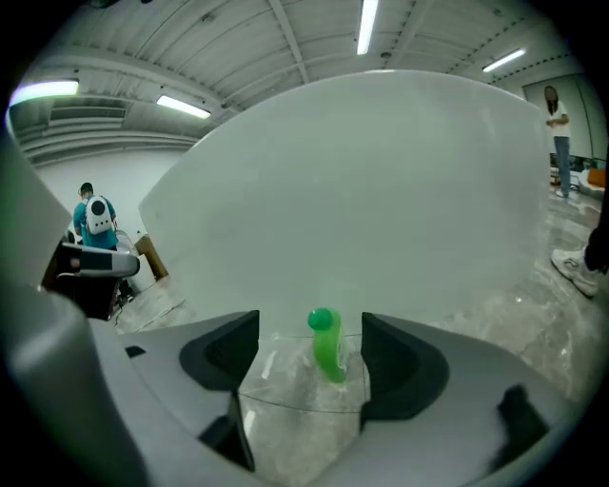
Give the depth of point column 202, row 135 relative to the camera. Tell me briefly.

2.89 metres.

